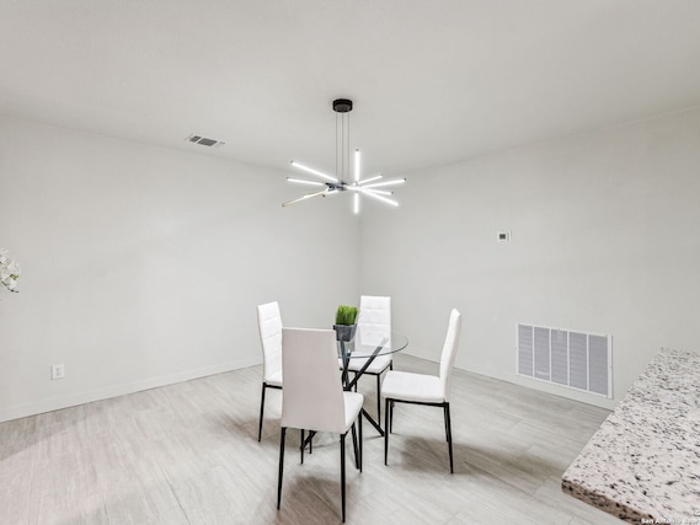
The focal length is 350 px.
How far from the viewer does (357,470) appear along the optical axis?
2208mm

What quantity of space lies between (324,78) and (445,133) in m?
1.49

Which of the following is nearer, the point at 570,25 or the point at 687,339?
the point at 570,25

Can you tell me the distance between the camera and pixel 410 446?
8.16ft

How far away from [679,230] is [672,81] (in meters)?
1.17

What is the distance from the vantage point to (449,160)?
4196mm

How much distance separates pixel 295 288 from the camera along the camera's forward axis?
4816 millimetres

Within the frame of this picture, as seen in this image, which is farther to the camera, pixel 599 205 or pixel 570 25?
pixel 599 205

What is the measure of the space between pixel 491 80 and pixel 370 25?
3.25 feet

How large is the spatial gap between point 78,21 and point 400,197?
3809 millimetres

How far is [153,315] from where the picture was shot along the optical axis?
3644 millimetres

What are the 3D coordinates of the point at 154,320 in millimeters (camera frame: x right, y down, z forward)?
(-2053, 609, 3652)

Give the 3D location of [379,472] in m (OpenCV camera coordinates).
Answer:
(0.19, 1.33, 2.19)

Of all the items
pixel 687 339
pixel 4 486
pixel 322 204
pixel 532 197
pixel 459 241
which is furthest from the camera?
pixel 322 204

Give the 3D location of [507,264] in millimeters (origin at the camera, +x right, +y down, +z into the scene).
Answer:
(1748, 29, 3820)

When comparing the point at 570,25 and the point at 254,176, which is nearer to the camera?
the point at 570,25

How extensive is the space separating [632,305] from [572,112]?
1.74 meters

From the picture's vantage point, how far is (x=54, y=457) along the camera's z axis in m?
2.39

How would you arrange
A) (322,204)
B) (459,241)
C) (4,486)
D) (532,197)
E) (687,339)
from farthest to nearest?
(322,204), (459,241), (532,197), (687,339), (4,486)

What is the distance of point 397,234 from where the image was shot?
5.01m

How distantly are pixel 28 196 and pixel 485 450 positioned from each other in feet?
13.8

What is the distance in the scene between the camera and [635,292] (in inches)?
118

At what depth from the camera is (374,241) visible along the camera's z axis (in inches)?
211
